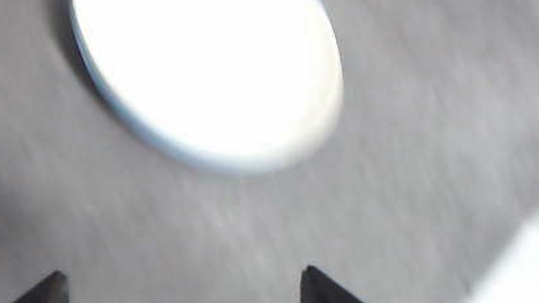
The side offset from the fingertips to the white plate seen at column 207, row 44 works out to 14 millimetres right.
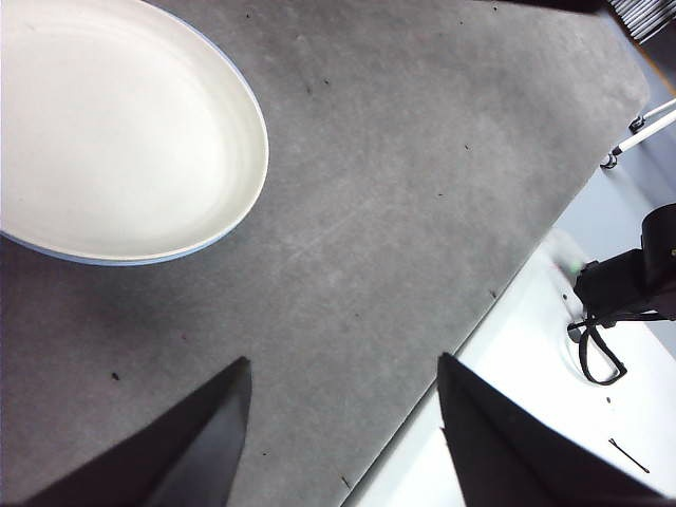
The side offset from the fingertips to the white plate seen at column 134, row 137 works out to 142 millimetres left.
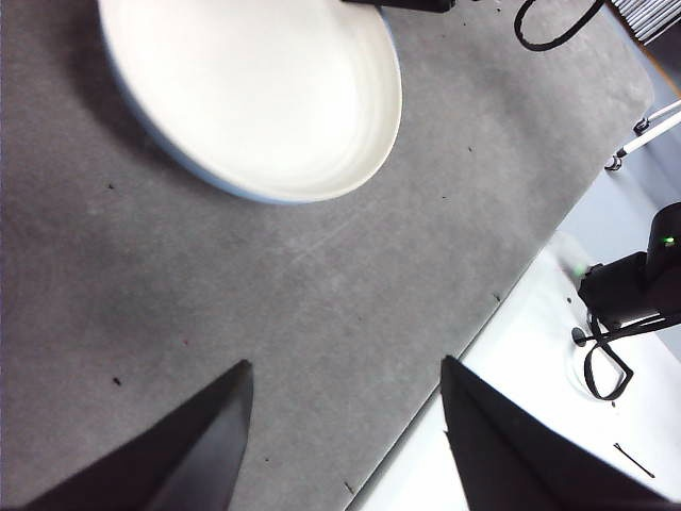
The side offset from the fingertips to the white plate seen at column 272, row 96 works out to 61 millimetres left.
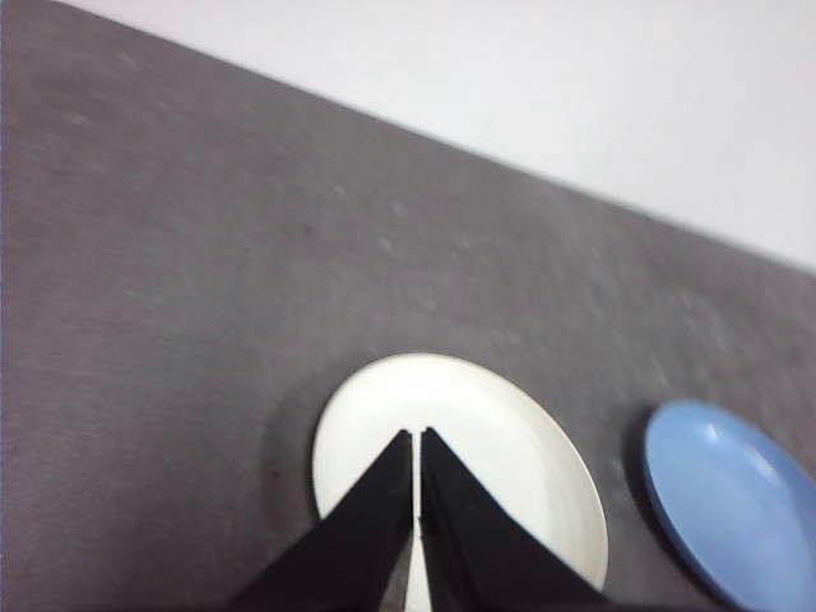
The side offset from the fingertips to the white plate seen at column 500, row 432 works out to 61 millimetres right.
